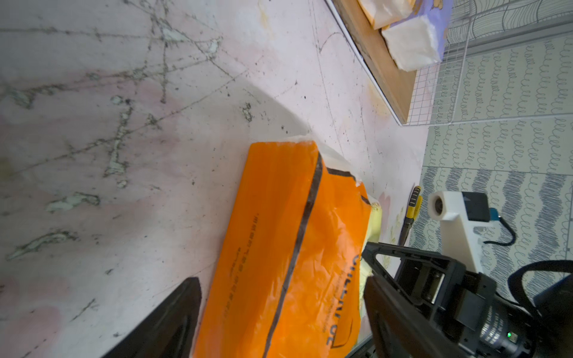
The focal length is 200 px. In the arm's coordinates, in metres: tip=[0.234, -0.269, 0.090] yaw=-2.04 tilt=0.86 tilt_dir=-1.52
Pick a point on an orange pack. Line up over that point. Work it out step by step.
Orange pack: pixel (281, 308)
Going straight down, the gripper lands at: (211, 242)
Error right in the picture ≈ 0.008 m
Error up in the picture ≈ -0.018 m
Picture right, in the arm's axes = (cos(yaw), sin(yaw)) = (cos(-2.04), sin(-2.04)) = (-0.452, -0.892)
Picture up, in the arm's axes = (-sin(yaw), cos(yaw)) = (0.892, -0.452)
Move = error right · picture right + error up · picture up = 0.008 · (-0.452, -0.892) + (-0.018) · (0.892, -0.452) = (-0.020, 0.001) m
New position = tip + move = (0.234, -0.269) + (-0.020, 0.001) = (0.214, -0.268) m
Distance to move = √((-0.020)² + 0.001²) = 0.02002 m
Lined up to begin with (within 0.02 m)? 0.02002 ≥ 0.02, so no
